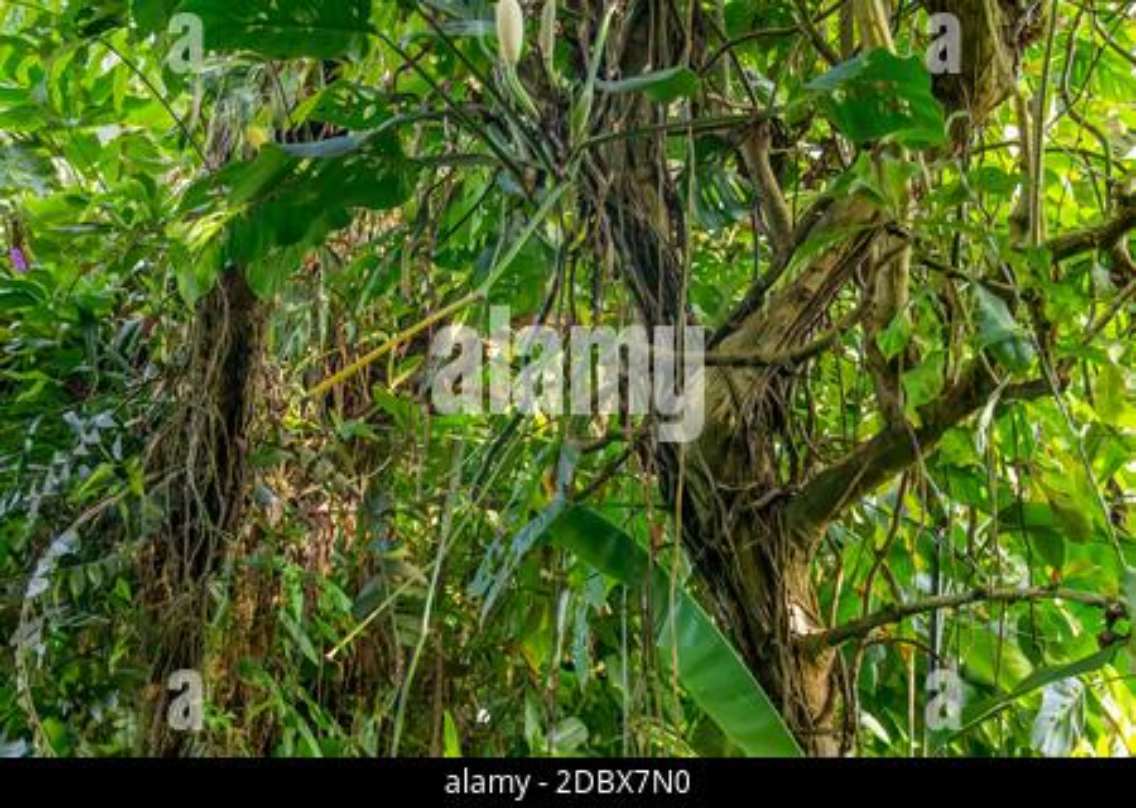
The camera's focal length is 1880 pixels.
<question>What does the large green leaf near x=682, y=637 measure across? Use feet. Format: JSON</question>
<answer>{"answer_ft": 0.5}</answer>
<question>the depth at the large green leaf near x=682, y=637? Use feet. Format: JSON</question>
<answer>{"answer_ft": 14.5}</answer>
<question>How far back from the lens is the tree branch near x=955, y=604? Use feet. Format: JSON</question>
<answer>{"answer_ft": 14.9}</answer>
